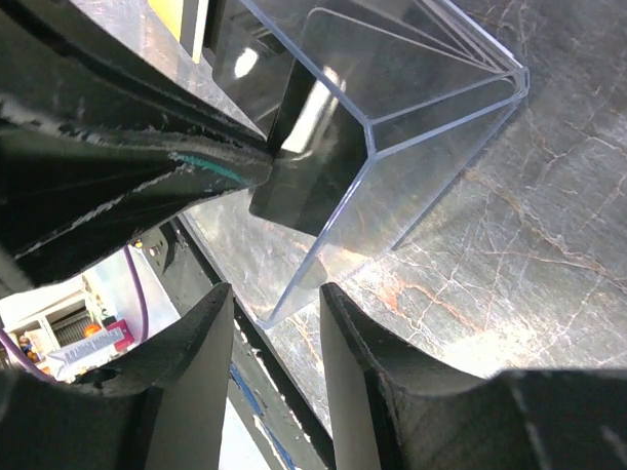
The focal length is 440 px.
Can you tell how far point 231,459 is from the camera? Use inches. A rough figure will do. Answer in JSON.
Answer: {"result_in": 20}
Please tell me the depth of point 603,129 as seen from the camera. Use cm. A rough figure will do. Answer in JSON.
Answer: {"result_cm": 11}
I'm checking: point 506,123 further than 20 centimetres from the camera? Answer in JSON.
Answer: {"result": false}
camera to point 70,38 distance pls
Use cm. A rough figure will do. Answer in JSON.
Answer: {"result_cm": 8}
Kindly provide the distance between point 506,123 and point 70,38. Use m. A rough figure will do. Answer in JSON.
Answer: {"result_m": 0.11}
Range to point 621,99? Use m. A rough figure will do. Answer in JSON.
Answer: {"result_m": 0.11}
